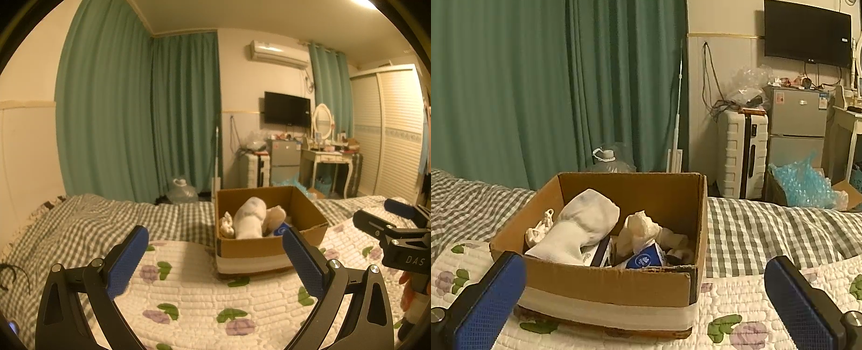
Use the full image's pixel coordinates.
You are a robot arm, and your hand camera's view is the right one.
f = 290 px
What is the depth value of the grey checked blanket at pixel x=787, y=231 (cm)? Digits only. 43.0
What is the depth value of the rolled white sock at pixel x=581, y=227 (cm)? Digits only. 31.8
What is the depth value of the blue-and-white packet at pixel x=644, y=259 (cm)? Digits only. 33.1
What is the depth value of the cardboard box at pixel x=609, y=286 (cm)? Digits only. 24.3
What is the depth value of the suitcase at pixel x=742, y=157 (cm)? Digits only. 171.0
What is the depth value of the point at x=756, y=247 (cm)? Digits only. 40.4
